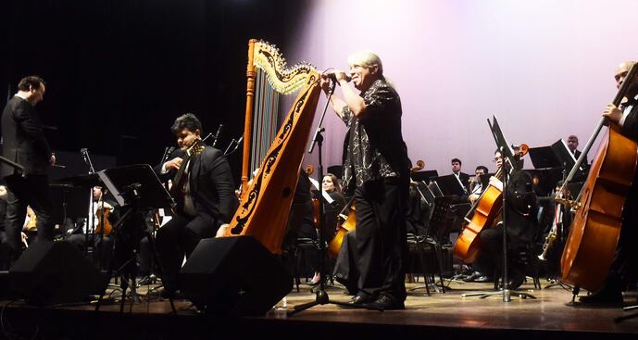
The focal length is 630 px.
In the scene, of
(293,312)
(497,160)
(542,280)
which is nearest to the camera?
(293,312)

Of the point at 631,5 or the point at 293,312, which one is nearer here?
the point at 293,312

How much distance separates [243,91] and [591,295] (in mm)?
7929

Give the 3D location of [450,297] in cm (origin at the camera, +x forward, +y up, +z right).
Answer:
(507, -102, 105)

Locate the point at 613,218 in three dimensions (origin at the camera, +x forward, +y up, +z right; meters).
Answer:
(3.64, -0.28, 1.69)

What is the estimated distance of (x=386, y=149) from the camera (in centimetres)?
384

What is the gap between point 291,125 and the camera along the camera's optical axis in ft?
12.7

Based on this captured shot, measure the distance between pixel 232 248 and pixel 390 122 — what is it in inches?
48.9

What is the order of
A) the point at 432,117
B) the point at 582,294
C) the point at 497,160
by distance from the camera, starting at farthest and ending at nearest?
the point at 432,117 > the point at 497,160 > the point at 582,294

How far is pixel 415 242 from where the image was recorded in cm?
540

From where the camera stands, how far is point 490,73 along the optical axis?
374 inches

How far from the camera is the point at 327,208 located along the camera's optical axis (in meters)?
7.26

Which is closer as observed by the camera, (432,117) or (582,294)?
(582,294)

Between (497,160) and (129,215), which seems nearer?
(129,215)

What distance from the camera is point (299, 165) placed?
392 cm

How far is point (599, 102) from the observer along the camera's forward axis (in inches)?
338

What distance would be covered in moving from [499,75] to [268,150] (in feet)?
21.0

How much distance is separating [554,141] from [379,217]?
6036 mm

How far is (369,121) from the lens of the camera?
383 centimetres

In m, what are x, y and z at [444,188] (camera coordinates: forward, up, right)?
(8.03, -0.24, 1.60)

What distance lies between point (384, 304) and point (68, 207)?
4703 millimetres

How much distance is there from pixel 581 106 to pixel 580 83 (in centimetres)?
31

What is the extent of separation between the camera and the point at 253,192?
383cm
